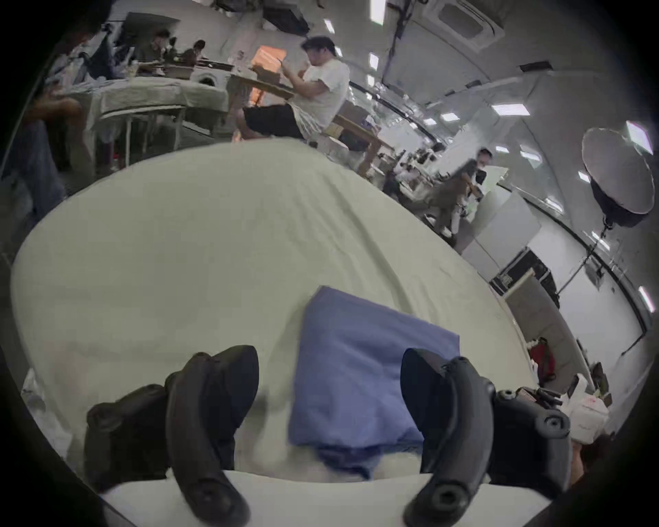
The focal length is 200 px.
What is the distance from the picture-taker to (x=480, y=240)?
2762mm

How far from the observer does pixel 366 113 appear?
157.6 centimetres

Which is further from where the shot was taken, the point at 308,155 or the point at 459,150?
the point at 459,150

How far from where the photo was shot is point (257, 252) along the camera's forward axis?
0.772ft

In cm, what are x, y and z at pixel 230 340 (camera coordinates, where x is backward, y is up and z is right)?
(-14.7, -6.6, -8.6)

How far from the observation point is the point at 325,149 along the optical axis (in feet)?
7.824

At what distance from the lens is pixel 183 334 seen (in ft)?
0.412

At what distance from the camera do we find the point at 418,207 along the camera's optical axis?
3.602 m

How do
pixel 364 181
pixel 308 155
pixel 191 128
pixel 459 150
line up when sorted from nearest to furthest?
pixel 308 155
pixel 364 181
pixel 191 128
pixel 459 150

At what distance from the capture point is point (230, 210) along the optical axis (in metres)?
0.262

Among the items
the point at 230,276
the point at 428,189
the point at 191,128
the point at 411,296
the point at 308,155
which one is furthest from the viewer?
the point at 428,189

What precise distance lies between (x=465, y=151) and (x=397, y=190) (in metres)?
3.369

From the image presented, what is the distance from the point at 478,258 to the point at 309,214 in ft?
12.300

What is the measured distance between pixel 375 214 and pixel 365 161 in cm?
132.9

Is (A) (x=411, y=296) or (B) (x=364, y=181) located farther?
(B) (x=364, y=181)

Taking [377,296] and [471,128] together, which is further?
[471,128]

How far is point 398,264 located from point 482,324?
42.6cm

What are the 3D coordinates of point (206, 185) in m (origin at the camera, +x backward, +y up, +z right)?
(-0.270, 0.133, -0.208)

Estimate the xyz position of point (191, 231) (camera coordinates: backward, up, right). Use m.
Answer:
(-0.198, 0.040, -0.169)

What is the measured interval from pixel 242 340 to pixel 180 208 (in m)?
0.200

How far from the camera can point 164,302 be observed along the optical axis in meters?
0.131

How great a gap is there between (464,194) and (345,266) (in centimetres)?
315.0

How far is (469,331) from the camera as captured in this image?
0.417 m
